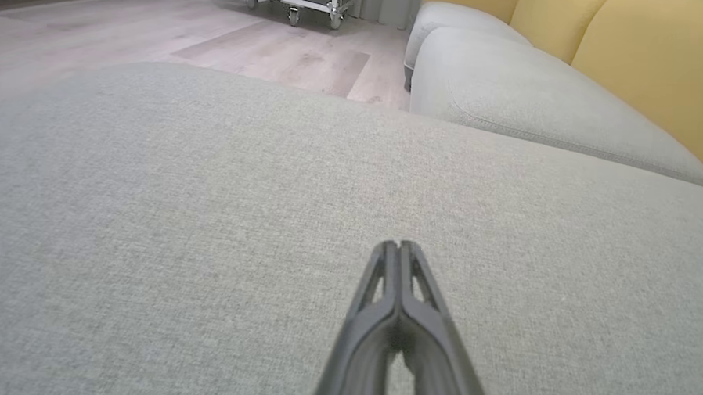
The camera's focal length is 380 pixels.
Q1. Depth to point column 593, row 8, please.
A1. 146 cm

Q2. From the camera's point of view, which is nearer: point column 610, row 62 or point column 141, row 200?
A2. Point column 141, row 200

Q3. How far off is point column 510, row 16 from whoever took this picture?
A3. 251 cm

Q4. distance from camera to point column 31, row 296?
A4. 16 cm

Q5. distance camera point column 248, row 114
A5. 35 cm

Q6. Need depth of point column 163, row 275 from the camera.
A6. 18 cm

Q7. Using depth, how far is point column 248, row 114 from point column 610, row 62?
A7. 135 cm

